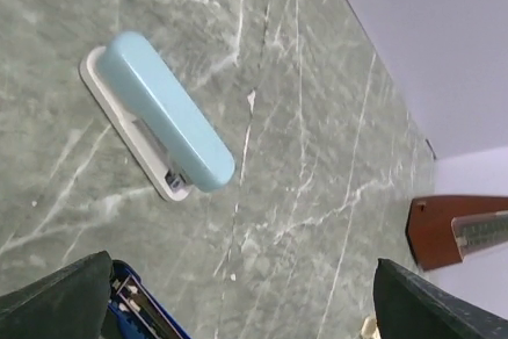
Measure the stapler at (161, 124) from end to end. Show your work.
True span: about 9.8 cm
Endpoints: (107, 45), (207, 191)
Span in pixels = sqrt((207 - 107)^2 + (191 - 45)^2) = 177 px
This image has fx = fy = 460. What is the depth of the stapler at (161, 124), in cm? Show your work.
Distance = focal length * true span / span in pixels = 460 * 9.8 / 177 = 25.5 cm
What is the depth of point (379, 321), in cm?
13.9
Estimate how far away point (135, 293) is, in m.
0.246
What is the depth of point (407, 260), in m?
0.714
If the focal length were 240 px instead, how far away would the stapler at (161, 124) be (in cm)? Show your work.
Distance = focal length * true span / span in pixels = 240 * 9.8 / 177 = 13.3 cm
